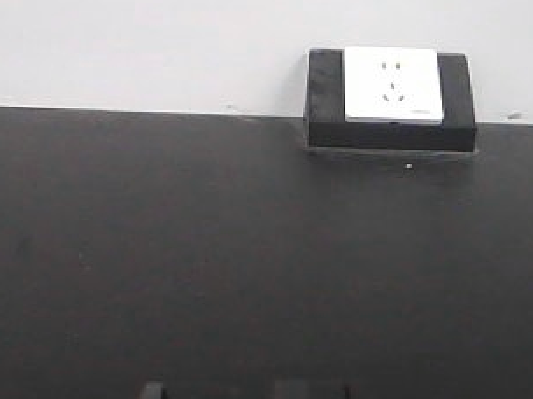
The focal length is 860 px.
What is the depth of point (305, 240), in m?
0.59
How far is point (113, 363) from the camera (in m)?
0.45
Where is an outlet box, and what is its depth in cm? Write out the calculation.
Location: (393, 86)
Endpoints: (344, 85), (440, 85)
Apparent size = 440 − 344 = 96 px
Physical size ≈ 8.6 cm
Distance from the camera = focal length × physical size / apparent size = 860 × 8.6 / 96 = 77.0 cm
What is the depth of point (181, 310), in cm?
49.6
